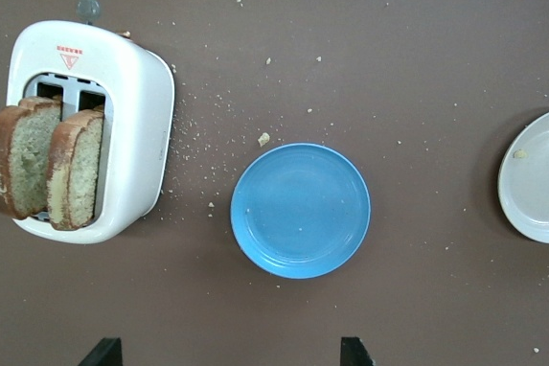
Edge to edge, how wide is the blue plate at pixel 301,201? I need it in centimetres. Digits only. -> 19.7
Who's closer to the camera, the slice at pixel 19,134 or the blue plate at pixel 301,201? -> slice
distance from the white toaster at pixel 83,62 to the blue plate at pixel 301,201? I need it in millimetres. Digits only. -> 325
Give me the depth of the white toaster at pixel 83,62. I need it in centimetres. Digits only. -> 34.9
